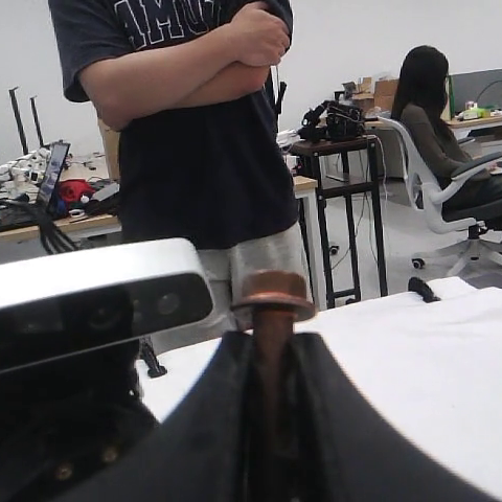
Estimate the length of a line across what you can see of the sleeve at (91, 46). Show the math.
Physical size ≈ 12.1 cm
Endpoints: (59, 52), (129, 40)
Size in pixels = sqrt((129 - 59)^2 + (52 - 40)^2) = 71 px
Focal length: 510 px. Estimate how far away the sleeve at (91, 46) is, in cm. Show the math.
Depth = focal length * physical size / size in pixels = 510 * 12.1 / 71 = 86.9 cm
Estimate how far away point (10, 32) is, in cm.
370.8
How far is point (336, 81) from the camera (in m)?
4.462
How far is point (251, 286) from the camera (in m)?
0.114
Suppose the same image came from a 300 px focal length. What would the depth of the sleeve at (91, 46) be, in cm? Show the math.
Depth = focal length * physical size / size in pixels = 300 * 12.1 / 71 = 51.1 cm
